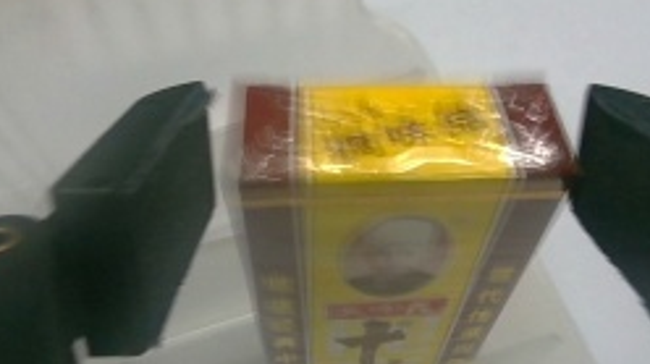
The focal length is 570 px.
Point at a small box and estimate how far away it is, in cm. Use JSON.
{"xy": [399, 179], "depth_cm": 9.5}
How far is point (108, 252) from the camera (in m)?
0.073
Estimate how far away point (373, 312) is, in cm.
12.9
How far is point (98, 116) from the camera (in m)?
0.214
